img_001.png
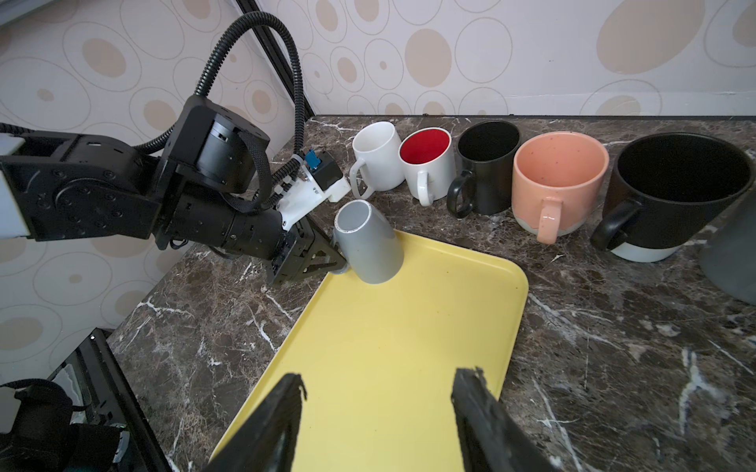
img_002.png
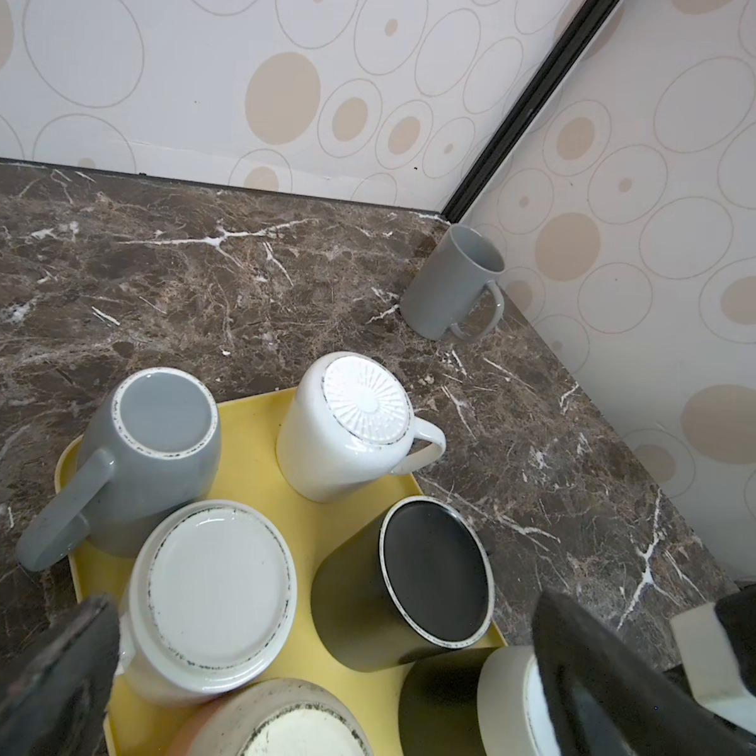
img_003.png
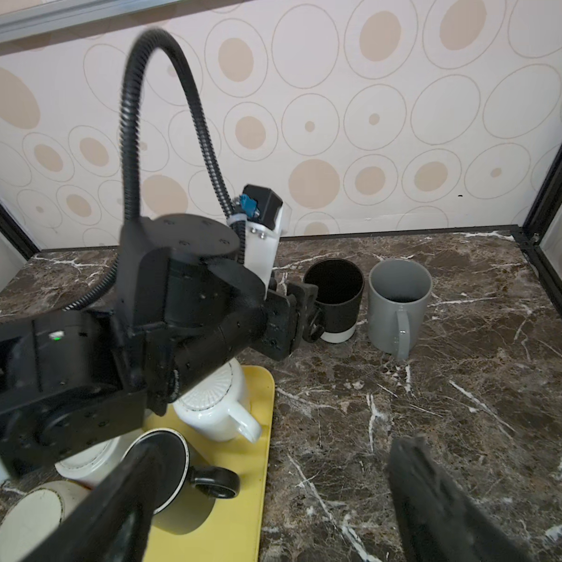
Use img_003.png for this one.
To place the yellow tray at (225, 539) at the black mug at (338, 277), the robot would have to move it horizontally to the right in the image.
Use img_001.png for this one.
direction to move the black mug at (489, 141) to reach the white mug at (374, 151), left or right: left
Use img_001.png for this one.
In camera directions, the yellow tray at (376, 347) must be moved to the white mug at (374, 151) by 0.2 inches left, 10.3 inches up and 4.1 inches forward.
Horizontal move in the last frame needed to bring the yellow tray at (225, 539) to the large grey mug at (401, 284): right.
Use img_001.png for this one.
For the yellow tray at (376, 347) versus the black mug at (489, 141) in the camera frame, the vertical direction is down.
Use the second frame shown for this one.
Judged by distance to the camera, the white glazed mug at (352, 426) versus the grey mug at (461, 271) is closer.
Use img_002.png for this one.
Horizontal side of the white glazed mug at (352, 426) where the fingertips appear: left
